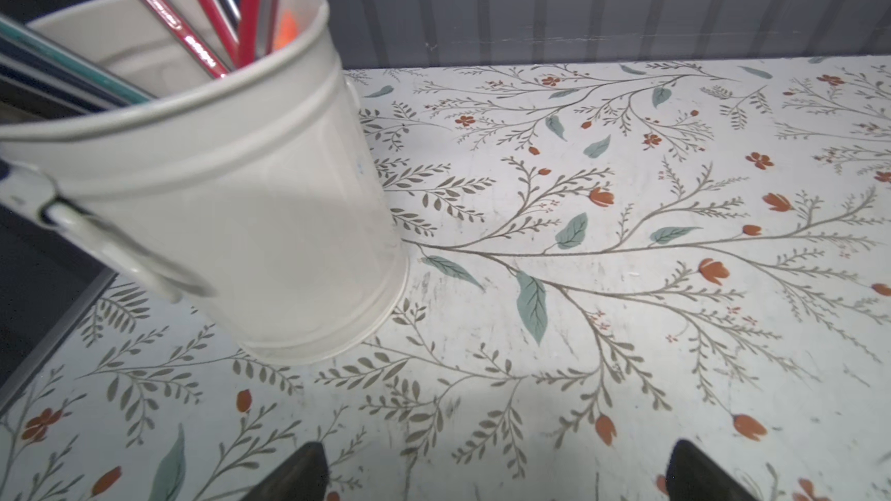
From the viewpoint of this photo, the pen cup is 9 cm away.
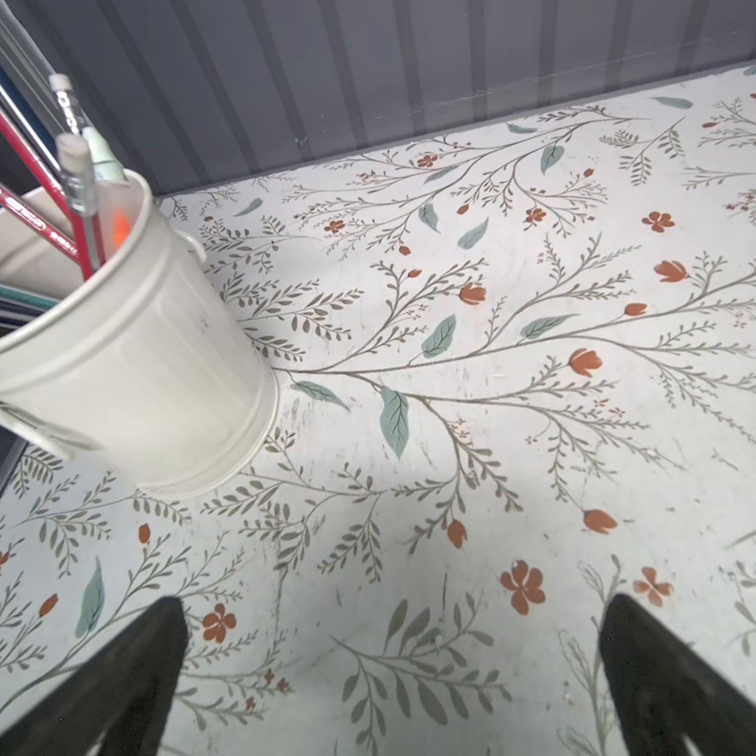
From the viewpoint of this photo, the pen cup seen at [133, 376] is 16 cm away.
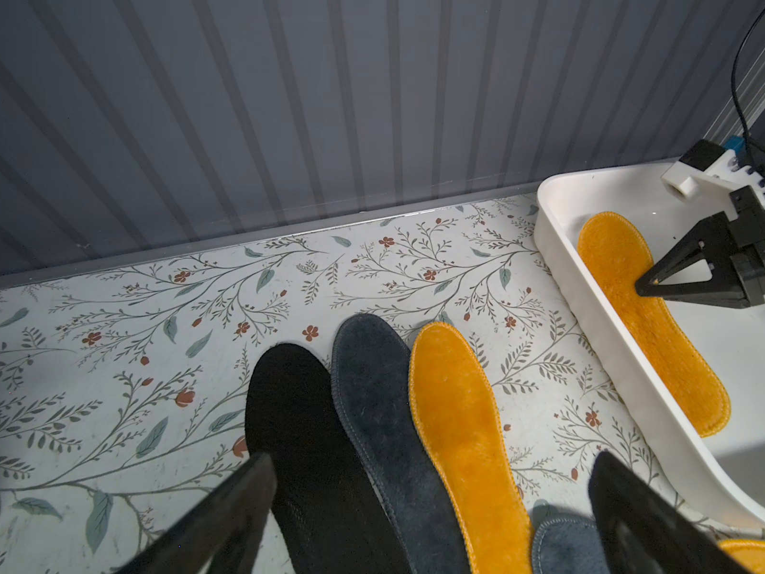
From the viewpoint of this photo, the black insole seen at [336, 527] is 23 cm away.
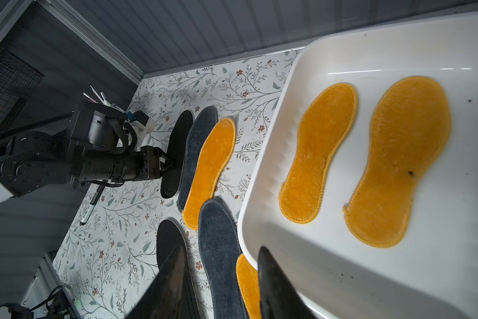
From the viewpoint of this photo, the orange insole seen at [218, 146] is 41 cm away.
